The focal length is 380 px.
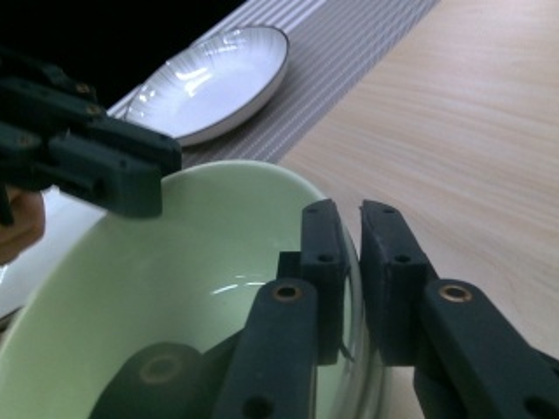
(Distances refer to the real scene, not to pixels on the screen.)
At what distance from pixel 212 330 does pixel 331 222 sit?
0.120 meters

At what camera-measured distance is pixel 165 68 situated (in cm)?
44.3

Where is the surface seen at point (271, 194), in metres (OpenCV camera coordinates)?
(-0.003, -0.006, 0.146)

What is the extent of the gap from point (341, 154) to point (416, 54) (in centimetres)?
12.6

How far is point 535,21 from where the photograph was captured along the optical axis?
11.34 inches

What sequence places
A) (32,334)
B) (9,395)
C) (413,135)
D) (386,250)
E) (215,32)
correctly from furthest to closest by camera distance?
(215,32)
(413,135)
(32,334)
(9,395)
(386,250)

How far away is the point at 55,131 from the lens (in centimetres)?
17.6

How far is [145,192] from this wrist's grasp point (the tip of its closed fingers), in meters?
0.066

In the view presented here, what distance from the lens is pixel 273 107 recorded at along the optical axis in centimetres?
35.7

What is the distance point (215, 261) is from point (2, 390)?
8.3cm

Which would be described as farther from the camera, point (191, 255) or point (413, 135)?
point (413, 135)

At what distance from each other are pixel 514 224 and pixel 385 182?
3.25 inches

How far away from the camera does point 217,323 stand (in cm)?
18.7

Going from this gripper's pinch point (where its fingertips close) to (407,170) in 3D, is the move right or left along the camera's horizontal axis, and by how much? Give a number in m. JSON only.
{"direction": "right", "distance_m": 0.067}

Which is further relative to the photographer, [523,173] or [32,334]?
[523,173]

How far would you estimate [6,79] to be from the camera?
178 millimetres

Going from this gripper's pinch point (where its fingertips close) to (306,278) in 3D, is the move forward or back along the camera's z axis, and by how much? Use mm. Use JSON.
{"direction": "back", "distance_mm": 37}

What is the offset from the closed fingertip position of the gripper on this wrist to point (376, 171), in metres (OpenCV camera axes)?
(0.048, -0.032, 0.146)

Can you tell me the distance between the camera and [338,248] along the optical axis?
80mm

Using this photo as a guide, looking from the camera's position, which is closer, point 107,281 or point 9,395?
point 9,395

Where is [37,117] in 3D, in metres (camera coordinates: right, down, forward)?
(-0.105, -0.040, 0.174)

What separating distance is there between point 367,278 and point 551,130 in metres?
0.210

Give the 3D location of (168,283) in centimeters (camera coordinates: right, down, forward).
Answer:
(-5.1, 3.4, 18.0)

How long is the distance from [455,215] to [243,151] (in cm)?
18.8

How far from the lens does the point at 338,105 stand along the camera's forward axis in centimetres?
32.1

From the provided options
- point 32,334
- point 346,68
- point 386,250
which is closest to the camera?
point 386,250

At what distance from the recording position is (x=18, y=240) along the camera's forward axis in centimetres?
21.1
